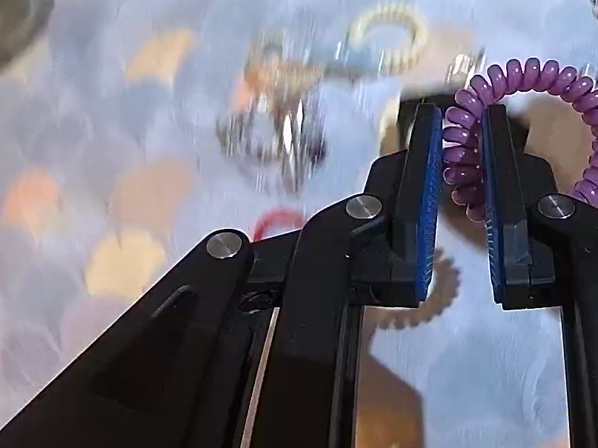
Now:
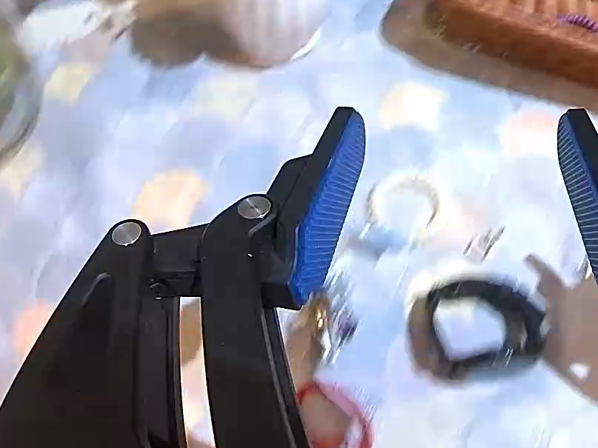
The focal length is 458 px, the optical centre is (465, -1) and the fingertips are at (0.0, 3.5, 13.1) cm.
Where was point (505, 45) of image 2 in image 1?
out of view
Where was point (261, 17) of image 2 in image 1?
out of view
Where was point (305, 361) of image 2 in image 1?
[271, 192]
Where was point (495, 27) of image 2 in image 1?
out of view
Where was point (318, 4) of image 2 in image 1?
out of view
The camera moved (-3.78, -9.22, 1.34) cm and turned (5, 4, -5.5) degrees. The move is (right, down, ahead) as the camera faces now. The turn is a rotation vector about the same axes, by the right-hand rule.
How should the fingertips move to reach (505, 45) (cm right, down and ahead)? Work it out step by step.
Match in image 1: out of view, so can't triangulate
Depth by eye ≈ 38.0 cm
Right of the camera = (x - centre x) × depth / focal length = (505 - 465) × 38.0 / 458 = 3.3 cm
Down from the camera = (y - centre y) × depth / focal length = (45 - (-1)) × 38.0 / 458 = 3.8 cm
Offset = (right, down, depth) - fingertips = (3.3, 3.8, 38.0) - (0.0, 3.5, 13.1) = (3.3, 0.3, 24.9) cm
Would closing now pinch that exact spot? no
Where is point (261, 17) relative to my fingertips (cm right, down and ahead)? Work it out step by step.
Match in image 1: out of view, so can't triangulate
Depth by eye ≈ 30.4 cm
Right of the camera ≈ -14.5 cm
Down from the camera ≈ 1.3 cm
Offset = (right, down, depth) - fingertips = (-14.5, 1.3, 30.4) - (0.0, 3.5, 13.1) = (-14.5, -2.2, 17.3) cm
Would closing now pinch that exact spot? no
